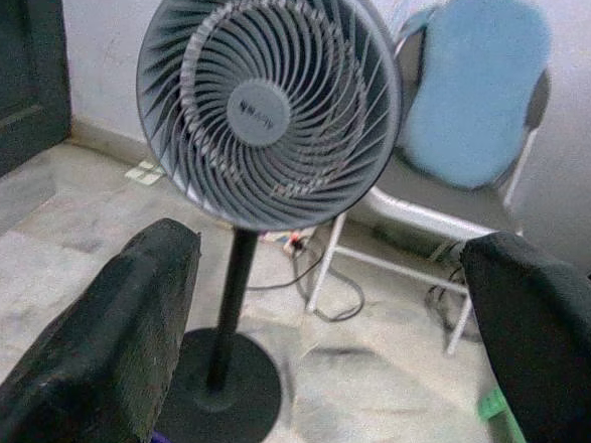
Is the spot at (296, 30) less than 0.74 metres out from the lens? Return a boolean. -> true
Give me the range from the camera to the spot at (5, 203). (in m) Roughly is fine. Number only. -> 1.09
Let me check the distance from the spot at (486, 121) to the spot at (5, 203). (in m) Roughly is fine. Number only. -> 1.27
